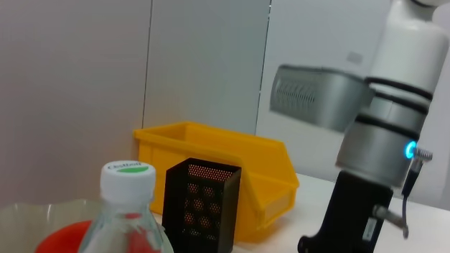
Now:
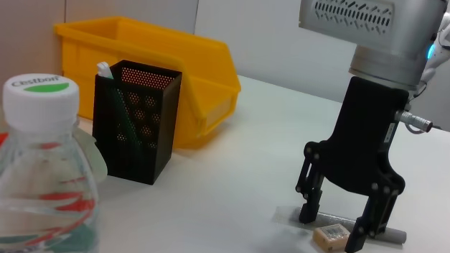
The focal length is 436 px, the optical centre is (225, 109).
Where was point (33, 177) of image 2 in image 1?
[118, 241]
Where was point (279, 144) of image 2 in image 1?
hidden
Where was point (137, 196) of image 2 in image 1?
out of view
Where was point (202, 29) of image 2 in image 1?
[263, 131]
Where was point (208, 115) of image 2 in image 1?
[267, 208]
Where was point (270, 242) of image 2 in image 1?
out of view
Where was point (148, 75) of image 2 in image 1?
[212, 170]
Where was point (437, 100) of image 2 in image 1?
out of view
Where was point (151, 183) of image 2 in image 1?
out of view
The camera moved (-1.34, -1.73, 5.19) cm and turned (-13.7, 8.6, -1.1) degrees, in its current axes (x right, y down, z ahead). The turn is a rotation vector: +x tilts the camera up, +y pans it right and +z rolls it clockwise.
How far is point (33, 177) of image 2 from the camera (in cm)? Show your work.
In image 1: (118, 241)
Lens distortion: small
Corrected for the turn = (118, 241) rotated by (13.7, -8.6, 1.1) degrees = (50, 134)
Parallax in y = 134 - 177 = -43 px
Pixels from centre = 134 - 109 = 25 px
Depth = (focal length · move down - pixels from centre · move ahead) / parallax = (436 · (-1.73) - 25 · 5.19) / (-43) = (-754.28 - 129.75) / (-43) = -884.03 / (-43) = 20.6 cm
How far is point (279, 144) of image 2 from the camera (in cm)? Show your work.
In image 1: hidden, so can't triangulate
Depth ≈ 62.7 cm
